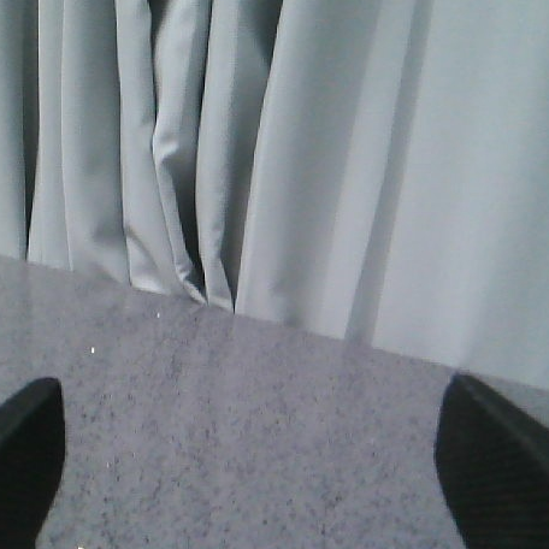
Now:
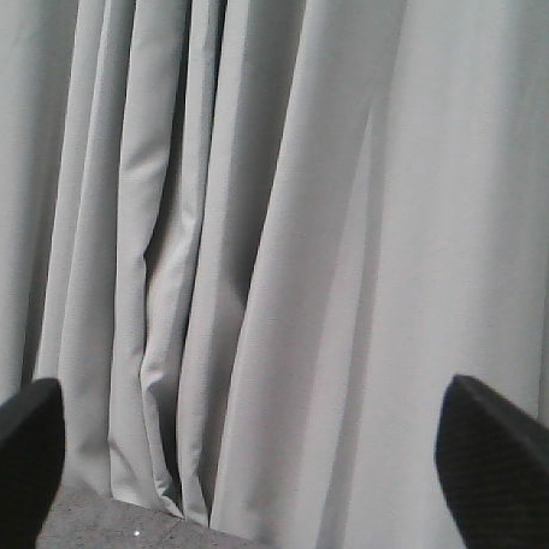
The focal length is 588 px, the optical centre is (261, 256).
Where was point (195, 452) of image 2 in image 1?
[217, 233]
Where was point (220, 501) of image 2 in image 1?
[245, 287]
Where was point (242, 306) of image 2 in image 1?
[266, 66]
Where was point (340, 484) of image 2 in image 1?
[374, 267]
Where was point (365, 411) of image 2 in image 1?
[406, 188]
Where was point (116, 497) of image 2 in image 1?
[135, 285]
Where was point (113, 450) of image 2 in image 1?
[130, 238]
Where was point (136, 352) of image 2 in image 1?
[146, 125]
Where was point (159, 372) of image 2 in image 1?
[173, 144]
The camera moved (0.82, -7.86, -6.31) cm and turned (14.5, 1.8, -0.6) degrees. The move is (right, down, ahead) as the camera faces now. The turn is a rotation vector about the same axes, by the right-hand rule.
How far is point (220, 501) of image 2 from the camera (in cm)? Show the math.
Match in image 1: (245, 287)
Lens distortion: small
With the camera's turn undone = (245, 287) rotated by (-14.5, -1.8, 0.6) degrees = (224, 441)
Disparity in y = 441 − 501 = -60 px
Pixels from centre = 441 − 256 = 185 px
Depth = (focal length × move down − pixels from centre × move ahead) / disparity = (588 × (-7.86) − 185 × (-6.31)) / (-60) = (-4621.68 − (-1167.35)) / (-60) = -3454.33 / (-60) = 57.6 cm
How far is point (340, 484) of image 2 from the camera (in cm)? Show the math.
Match in image 1: (374, 267)
Lens distortion: small
With the camera's turn undone = (374, 267) rotated by (-14.5, -1.8, 0.6) degrees = (358, 421)
Disparity in y = 421 − 484 = -63 px
Pixels from centre = 421 − 256 = 165 px
Depth = (focal length × move down − pixels from centre × move ahead) / disparity = (588 × (-7.86) − 165 × (-6.31)) / (-63) = (-4621.68 − (-1041.15)) / (-63) = -3580.53 / (-63) = 56.8 cm
